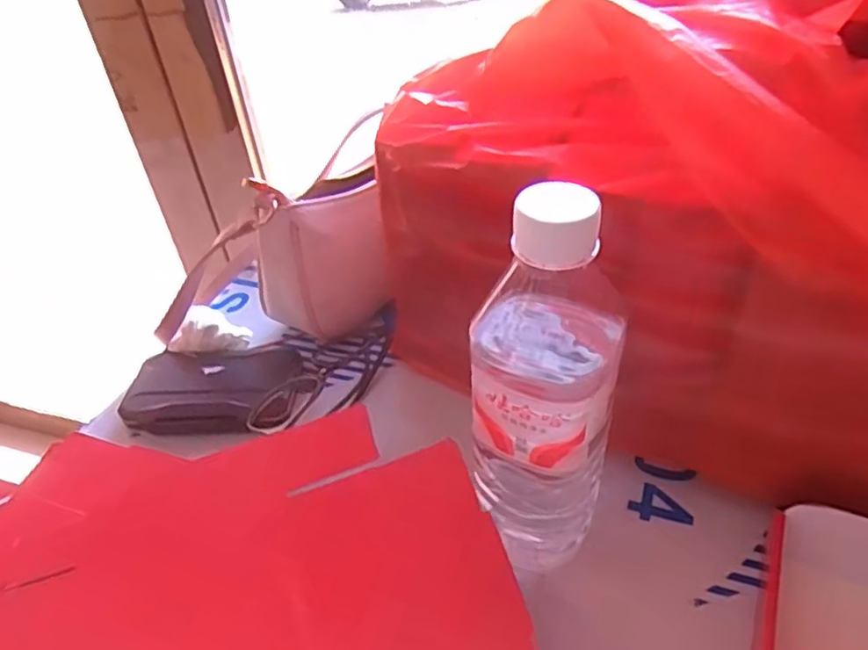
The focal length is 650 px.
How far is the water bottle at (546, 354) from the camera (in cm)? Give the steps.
Opposite edges: (546, 182), (546, 573)
Real span: about 18.5 cm
Apparent span = 573 - 182 = 391 px
Depth = focal length * real span / apparent span = 650 * 18.5 / 391 = 30.8 cm
